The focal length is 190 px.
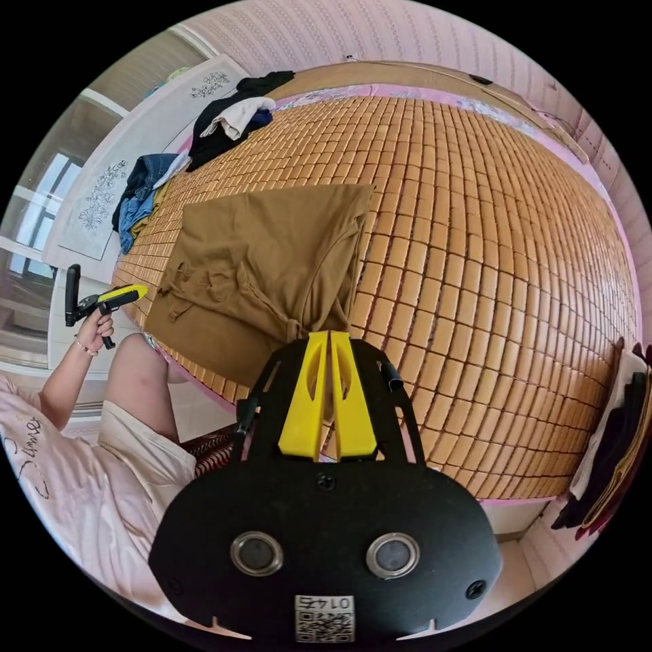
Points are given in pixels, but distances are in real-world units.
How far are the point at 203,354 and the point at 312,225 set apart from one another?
258mm

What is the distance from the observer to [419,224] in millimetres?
202

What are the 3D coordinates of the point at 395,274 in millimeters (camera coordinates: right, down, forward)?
(81, -68, 205)

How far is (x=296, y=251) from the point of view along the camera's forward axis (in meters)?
0.24

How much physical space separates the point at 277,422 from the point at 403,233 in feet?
0.79

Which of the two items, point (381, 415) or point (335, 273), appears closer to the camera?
point (381, 415)

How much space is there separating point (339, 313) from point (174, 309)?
0.33 meters

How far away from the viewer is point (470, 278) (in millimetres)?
180

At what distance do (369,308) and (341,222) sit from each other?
110mm

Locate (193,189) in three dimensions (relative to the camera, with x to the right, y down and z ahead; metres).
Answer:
(-0.397, -0.429, 0.389)

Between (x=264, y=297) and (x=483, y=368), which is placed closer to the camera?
(x=483, y=368)

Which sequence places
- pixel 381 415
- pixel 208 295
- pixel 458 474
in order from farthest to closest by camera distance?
pixel 208 295 > pixel 458 474 > pixel 381 415

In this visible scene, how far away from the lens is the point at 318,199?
0.24 metres

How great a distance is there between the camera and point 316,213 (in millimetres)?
240

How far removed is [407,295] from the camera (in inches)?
7.85

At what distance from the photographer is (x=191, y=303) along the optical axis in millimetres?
293

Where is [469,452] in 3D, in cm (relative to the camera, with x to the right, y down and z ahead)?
(16.8, 13.9, 15.8)

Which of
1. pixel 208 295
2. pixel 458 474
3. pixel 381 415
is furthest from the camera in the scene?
pixel 208 295

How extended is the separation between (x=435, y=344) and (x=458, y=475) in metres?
0.17

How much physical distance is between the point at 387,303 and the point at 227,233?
28.7 cm

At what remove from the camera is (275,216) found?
0.26m

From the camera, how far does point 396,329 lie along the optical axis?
200 mm

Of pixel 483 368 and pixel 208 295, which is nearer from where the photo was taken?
pixel 483 368
